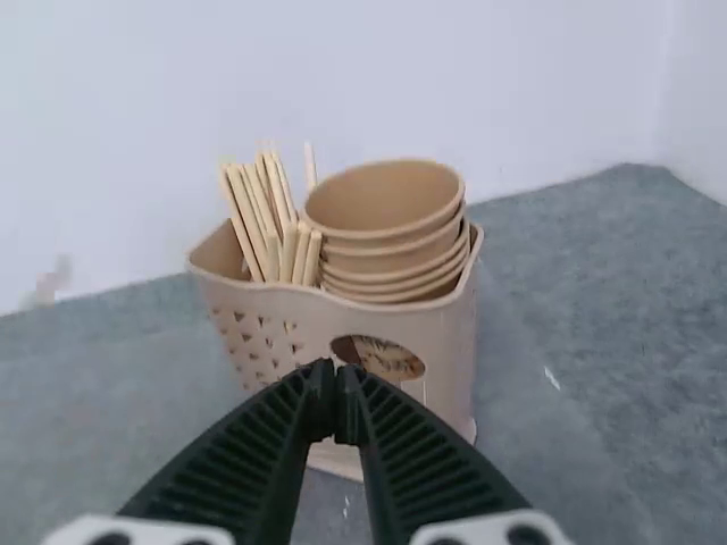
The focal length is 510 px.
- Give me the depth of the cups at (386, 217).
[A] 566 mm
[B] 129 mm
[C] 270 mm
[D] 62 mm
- C
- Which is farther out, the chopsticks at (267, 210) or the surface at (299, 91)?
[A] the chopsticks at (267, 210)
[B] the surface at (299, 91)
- B
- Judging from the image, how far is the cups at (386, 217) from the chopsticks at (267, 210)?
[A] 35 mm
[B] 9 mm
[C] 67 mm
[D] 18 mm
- C
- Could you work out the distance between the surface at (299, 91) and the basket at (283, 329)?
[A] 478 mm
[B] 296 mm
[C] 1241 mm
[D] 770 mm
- B
